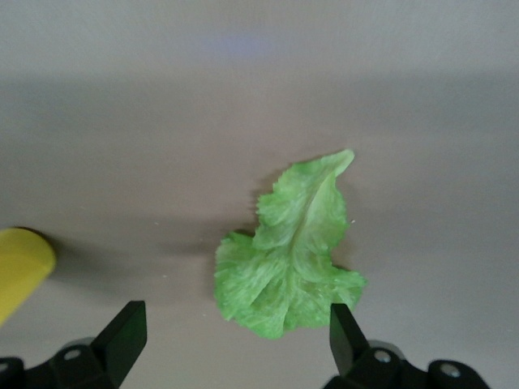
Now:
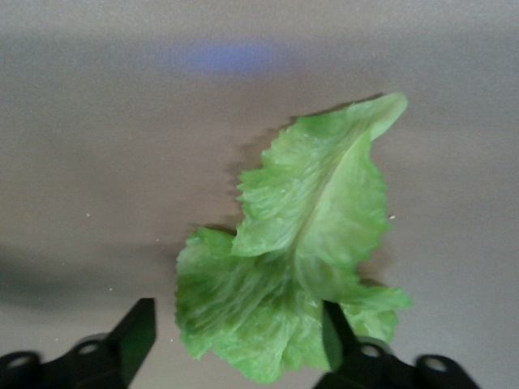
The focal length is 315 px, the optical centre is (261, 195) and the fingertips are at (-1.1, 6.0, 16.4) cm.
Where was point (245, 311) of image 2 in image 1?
[259, 288]
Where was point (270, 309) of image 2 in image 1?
[276, 288]
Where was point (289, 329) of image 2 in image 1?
[289, 299]
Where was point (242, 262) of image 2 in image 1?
[257, 254]
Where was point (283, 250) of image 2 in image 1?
[284, 246]
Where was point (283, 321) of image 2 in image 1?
[284, 295]
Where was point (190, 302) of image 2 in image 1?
[224, 281]
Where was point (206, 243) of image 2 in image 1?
[235, 241]
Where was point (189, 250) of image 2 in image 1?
[223, 247]
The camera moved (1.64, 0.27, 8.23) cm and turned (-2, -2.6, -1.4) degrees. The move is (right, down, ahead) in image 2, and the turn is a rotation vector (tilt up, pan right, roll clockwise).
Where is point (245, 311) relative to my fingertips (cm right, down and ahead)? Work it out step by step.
Match in image 1: (259, 288)
Lens distortion: small
Corrected for the turn = (259, 288) rotated by (2, 2.6, 1.4) degrees = (271, 276)
Parallax in y = 276 - 311 = -35 px
Pixels from centre = 276 - 195 = 81 px
Depth = (focal length × move down - pixels from centre × move ahead) / parallax = (315 × 0.27 - 81 × 8.23) / (-35) = (85.05 - 666.63) / (-35) = -581.58 / (-35) = 16.6 cm
Right of the camera = (x - centre x) × depth / focal length = (245 - 261) × 16.6 / 315 = -0.8 cm
Down from the camera = (y - centre y) × depth / focal length = (311 - 195) × 16.6 / 315 = 6.1 cm
From the fingertips = (right, down, depth) - fingertips = (-0.8, 6.1, 16.6) - (-1.1, 6.0, 16.4) = (0.3, 0.1, 0.2) cm
Would closing now pinch that exact spot? yes
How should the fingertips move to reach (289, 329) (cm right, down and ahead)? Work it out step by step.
Match in image 1: (289, 299)
Lens distortion: small
Corrected for the turn = (289, 299) rotated by (2, 2.6, 1.4) degrees = (301, 288)
Parallax in y = 288 - 329 = -41 px
Pixels from centre = 288 - 195 = 93 px
Depth = (focal length × move down - pixels from centre × move ahead) / parallax = (315 × 0.27 - 93 × 8.23) / (-41) = (85.05 - 765.39) / (-41) = -680.34 / (-41) = 16.6 cm
Right of the camera = (x - centre x) × depth / focal length = (289 - 261) × 16.6 / 315 = 1.5 cm
Down from the camera = (y - centre y) × depth / focal length = (329 - 195) × 16.6 / 315 = 7.1 cm
From the fingertips = (right, down, depth) - fingertips = (1.5, 7.1, 16.6) - (-1.1, 6.0, 16.4) = (2.6, 1.1, 0.2) cm
Would closing now pinch that exact spot? maybe
